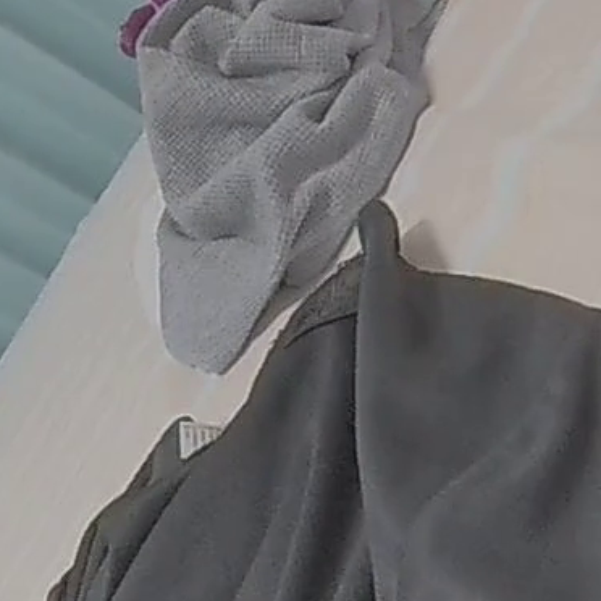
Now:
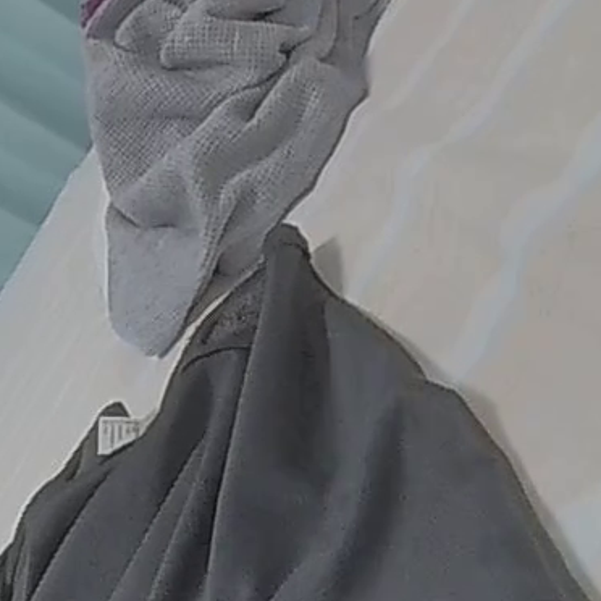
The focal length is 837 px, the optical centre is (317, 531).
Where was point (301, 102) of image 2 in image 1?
[371, 105]
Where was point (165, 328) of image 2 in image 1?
[230, 340]
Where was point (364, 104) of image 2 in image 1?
[431, 109]
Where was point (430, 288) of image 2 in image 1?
[556, 265]
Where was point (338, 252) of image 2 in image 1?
[434, 241]
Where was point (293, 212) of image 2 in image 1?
[381, 203]
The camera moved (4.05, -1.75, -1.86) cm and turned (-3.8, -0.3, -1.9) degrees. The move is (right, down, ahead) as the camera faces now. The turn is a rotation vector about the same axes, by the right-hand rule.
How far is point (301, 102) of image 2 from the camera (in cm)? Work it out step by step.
Same point in image 1: (371, 105)
Lens distortion: too large to triangulate
Depth by eye ≈ 35.2 cm
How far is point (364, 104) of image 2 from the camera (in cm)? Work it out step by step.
Same point in image 1: (431, 109)
Lens distortion: too large to triangulate
Depth by eye ≈ 36.1 cm
